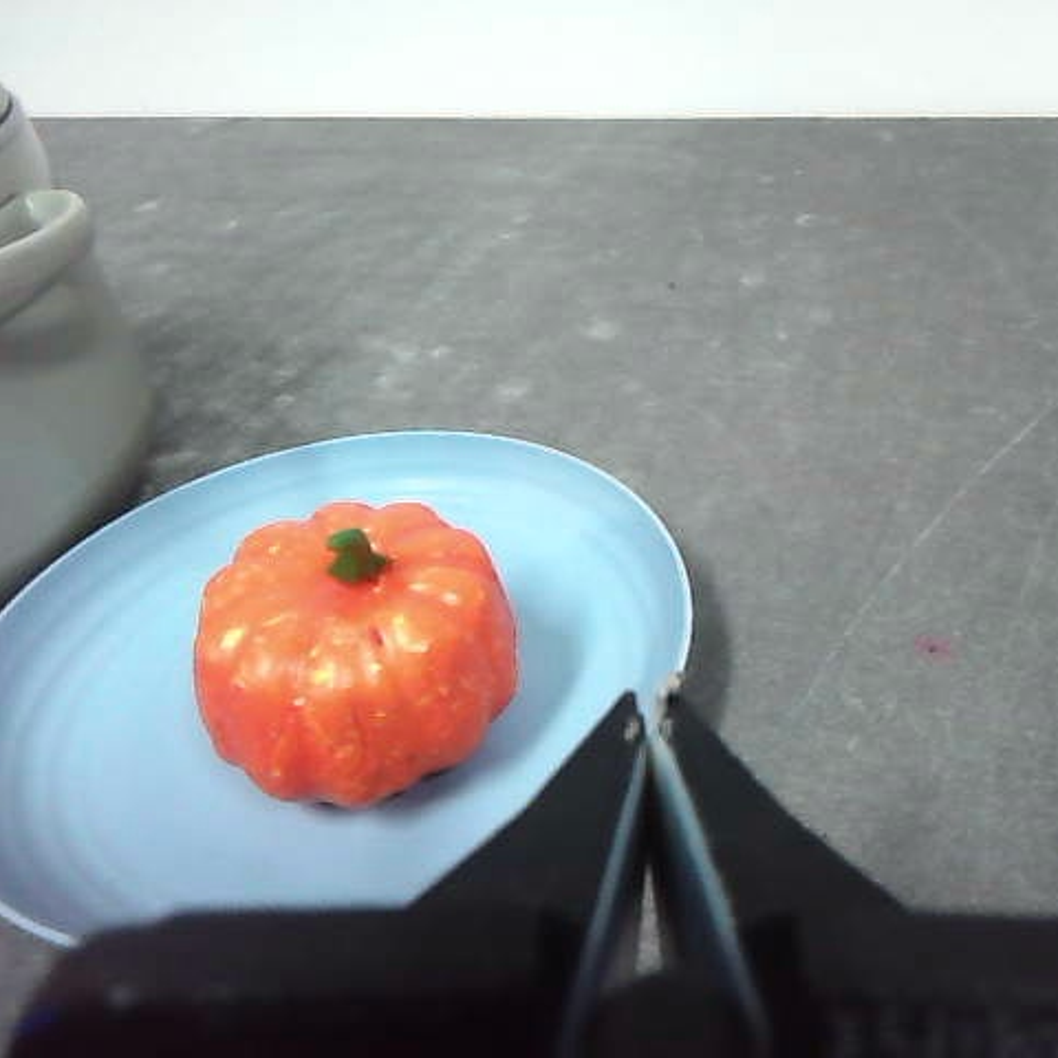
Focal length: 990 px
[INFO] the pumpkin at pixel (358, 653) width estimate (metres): 0.076
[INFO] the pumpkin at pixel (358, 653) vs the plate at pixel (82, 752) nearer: pumpkin
